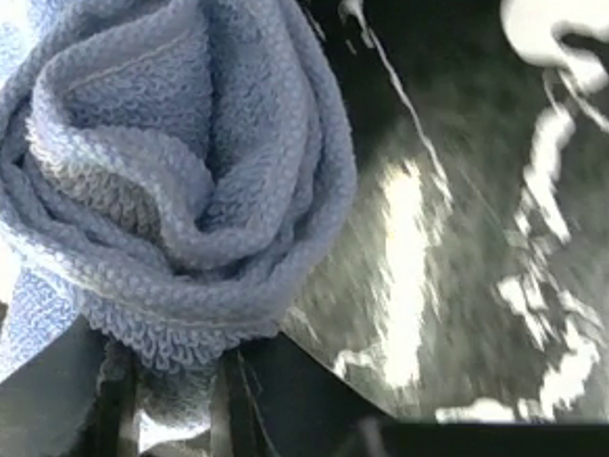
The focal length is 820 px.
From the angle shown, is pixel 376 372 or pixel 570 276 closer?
pixel 570 276

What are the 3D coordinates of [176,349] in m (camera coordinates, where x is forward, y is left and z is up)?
(0.103, 0.016, -0.015)

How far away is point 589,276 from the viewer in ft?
0.496

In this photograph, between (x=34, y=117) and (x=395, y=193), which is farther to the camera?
(x=395, y=193)

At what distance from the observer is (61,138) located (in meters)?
0.100

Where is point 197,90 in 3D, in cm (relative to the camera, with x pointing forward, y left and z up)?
(11.1, 1.5, 1.9)

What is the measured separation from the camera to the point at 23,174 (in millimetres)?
106

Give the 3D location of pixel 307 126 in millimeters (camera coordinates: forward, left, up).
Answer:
(111, 0, 14)

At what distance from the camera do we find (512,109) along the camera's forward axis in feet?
0.443

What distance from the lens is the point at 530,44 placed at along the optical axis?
126 mm

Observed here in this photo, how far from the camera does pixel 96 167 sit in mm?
101

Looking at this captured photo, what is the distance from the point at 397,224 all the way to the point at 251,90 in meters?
0.059

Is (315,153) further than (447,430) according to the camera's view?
Yes

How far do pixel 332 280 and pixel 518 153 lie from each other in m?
0.058

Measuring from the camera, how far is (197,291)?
10.1 cm

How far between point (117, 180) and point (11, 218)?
1.5 cm

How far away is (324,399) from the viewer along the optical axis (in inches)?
3.42

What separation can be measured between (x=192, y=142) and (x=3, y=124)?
0.026 meters

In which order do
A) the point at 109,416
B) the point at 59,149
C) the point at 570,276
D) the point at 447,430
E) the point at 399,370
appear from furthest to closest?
the point at 399,370
the point at 570,276
the point at 59,149
the point at 109,416
the point at 447,430

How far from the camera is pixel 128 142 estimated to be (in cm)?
10.2

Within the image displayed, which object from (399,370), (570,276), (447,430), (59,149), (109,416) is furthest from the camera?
(399,370)

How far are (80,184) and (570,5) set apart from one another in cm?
7.3
